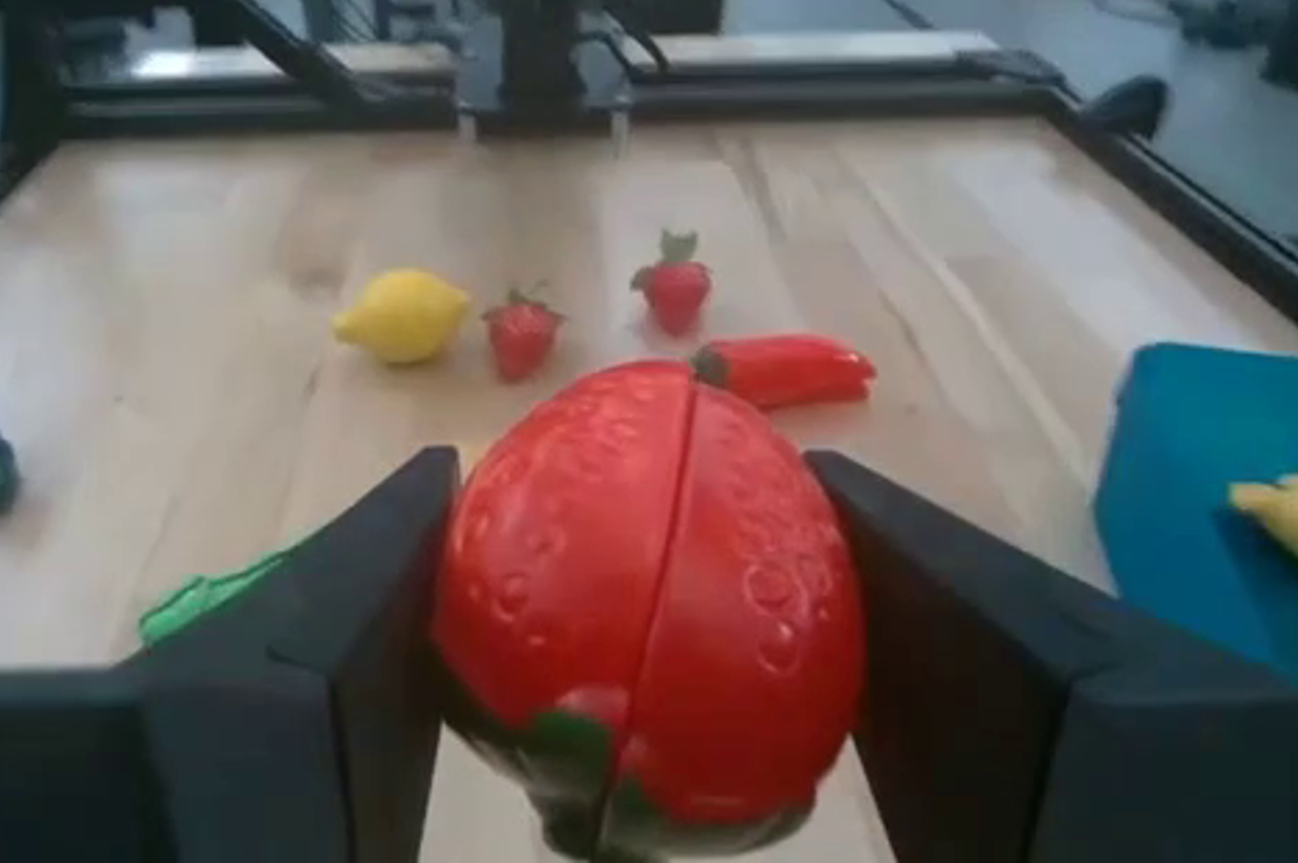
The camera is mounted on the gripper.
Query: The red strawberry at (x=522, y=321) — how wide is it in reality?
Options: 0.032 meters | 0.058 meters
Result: 0.032 meters
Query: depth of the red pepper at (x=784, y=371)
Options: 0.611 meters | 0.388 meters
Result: 0.388 meters
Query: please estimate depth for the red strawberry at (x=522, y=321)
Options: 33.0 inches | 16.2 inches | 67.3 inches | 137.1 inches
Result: 16.2 inches
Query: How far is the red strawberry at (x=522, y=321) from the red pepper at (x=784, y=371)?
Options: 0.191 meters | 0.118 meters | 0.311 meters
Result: 0.118 meters
